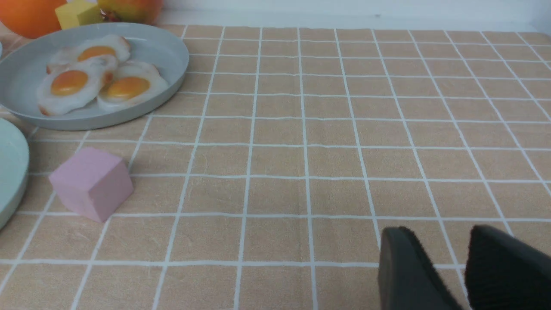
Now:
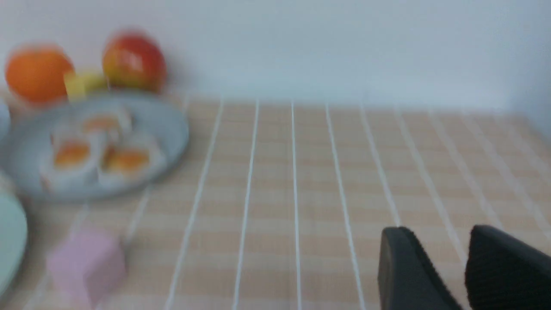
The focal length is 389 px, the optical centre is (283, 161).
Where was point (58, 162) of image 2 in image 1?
[55, 90]
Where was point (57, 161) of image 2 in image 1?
[54, 89]
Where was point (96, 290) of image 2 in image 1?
[101, 208]
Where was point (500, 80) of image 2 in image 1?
out of view
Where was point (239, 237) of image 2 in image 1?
[246, 160]
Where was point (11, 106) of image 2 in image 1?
[3, 38]
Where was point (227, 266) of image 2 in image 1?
[234, 186]
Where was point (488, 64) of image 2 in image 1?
out of view
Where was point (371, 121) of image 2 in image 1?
[382, 44]
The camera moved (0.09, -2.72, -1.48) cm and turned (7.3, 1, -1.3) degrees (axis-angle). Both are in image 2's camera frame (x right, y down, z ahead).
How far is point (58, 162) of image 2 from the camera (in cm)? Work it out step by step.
In image 1: (55, 90)
Lens distortion: small
With the camera's turn undone = (55, 90) rotated by (-7.3, -1, 1.3) degrees = (51, 135)
Shift in y = 135 − 162 = -27 px
Pixels from centre = 135 − 161 = -26 px
Depth = (focal length × move down − pixels from centre × move ahead) ÷ shift = (389 × (-2.72) − (-26) × (-1.48)) ÷ (-27) = (-1058.08 − 38.48) ÷ (-27) = -1096.56 ÷ (-27) = 40.6 cm
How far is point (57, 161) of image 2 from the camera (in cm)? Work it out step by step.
In image 1: (54, 89)
Lens distortion: small
With the camera's turn undone = (54, 89) rotated by (-7.3, -1, 1.3) degrees = (50, 134)
Shift in y = 134 − 161 = -27 px
Pixels from centre = 134 − 161 = -27 px
Depth = (focal length × move down − pixels from centre × move ahead) ÷ shift = (389 × (-2.72) − (-27) × (-1.48)) ÷ (-27) = (-1058.08 − 39.96) ÷ (-27) = -1098.04 ÷ (-27) = 40.7 cm
